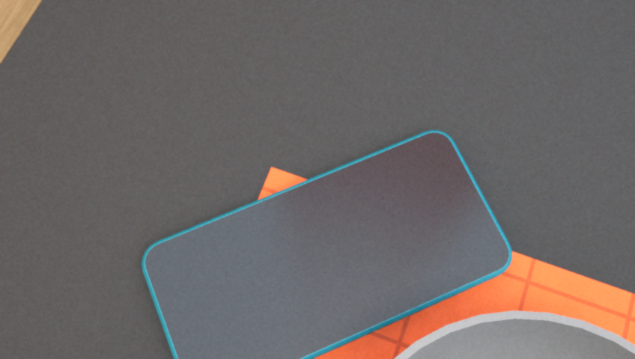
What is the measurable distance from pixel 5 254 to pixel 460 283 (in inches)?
8.35

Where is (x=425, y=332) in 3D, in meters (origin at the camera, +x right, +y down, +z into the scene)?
(0.049, 0.069, 0.314)

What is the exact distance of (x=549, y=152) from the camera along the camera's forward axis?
1.127 feet

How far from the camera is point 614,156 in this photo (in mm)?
343

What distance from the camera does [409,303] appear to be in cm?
31.0

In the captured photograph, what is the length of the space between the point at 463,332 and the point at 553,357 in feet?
0.150

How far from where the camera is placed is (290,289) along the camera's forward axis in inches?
12.27

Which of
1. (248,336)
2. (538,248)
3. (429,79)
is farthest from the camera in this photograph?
(429,79)

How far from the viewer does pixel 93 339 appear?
313 millimetres

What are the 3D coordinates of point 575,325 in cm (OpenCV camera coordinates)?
(9.6, 5.5, 25.9)

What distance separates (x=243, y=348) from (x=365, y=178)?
0.096 metres

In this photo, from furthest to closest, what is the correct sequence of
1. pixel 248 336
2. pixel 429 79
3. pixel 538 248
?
1. pixel 429 79
2. pixel 538 248
3. pixel 248 336

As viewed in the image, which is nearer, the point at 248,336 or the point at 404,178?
the point at 248,336

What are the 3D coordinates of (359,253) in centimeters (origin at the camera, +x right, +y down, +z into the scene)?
(1.9, 3.4, 31.7)

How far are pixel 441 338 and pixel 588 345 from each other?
0.059 metres

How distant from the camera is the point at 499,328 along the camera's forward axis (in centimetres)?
26.9

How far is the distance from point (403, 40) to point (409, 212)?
0.098 meters

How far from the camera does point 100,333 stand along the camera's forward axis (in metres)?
0.314

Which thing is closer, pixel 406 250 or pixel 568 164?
pixel 406 250

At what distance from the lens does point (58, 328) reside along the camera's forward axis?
0.315 m

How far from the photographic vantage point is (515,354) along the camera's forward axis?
0.931ft

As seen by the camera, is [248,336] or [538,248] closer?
[248,336]

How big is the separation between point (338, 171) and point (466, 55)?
0.096 m
